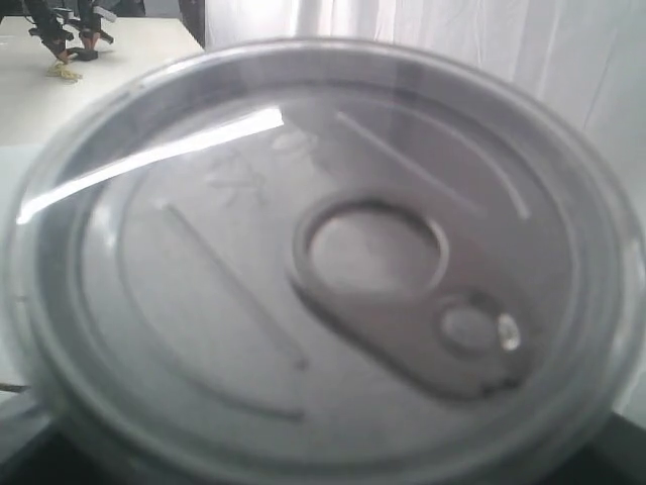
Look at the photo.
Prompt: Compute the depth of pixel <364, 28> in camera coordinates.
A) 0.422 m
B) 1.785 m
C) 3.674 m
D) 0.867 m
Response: D)

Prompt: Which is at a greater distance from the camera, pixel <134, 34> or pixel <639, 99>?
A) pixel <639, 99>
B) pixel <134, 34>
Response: B)

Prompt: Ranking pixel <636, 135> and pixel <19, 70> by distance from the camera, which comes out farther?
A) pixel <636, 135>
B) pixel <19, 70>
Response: B)

